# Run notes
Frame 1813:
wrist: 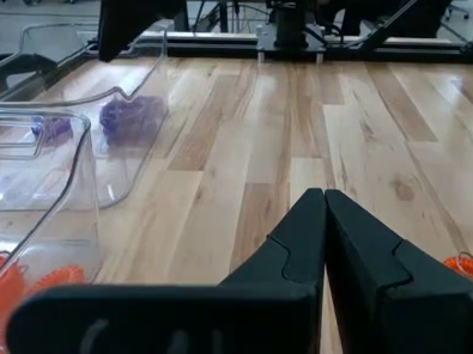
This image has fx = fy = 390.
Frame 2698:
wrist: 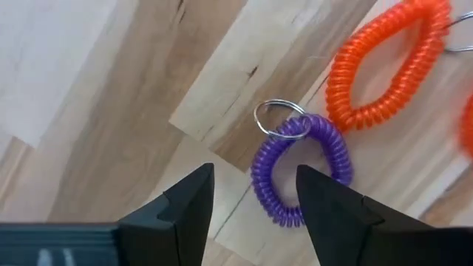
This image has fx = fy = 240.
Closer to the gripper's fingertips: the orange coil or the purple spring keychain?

The purple spring keychain.

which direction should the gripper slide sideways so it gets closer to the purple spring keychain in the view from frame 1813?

Left.

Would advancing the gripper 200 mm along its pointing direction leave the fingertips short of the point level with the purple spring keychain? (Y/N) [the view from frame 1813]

Y.

